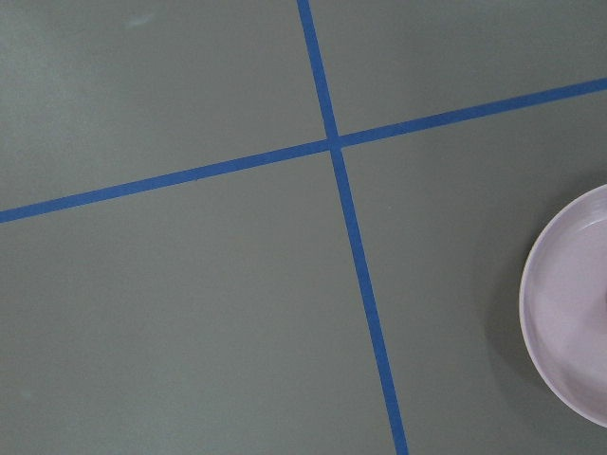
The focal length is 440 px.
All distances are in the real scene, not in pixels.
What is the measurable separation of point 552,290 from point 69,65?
0.451 metres

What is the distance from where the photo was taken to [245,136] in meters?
0.377

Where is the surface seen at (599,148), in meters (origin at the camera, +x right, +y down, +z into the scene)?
(0.249, -0.068, 0.368)

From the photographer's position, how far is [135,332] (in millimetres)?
374

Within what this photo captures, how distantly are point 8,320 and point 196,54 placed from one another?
281 millimetres

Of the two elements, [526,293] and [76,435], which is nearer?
[526,293]

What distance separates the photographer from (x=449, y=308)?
0.369 meters

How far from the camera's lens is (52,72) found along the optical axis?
38.2cm

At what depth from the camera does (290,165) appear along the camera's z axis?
37.5 cm

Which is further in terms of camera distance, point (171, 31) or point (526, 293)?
point (171, 31)

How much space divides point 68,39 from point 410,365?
406 mm

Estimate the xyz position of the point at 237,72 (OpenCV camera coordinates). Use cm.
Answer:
(-5.7, -13.5, 37.8)

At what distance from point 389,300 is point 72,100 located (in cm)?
32.2

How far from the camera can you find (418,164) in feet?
1.222

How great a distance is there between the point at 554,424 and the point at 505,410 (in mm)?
42

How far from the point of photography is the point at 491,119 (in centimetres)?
37.2

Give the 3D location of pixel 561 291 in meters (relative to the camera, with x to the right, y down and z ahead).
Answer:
(0.211, 0.051, 0.360)

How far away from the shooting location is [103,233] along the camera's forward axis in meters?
0.378

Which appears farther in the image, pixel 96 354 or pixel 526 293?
pixel 96 354

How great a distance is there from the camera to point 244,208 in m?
0.375

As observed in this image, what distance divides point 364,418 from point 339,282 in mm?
115
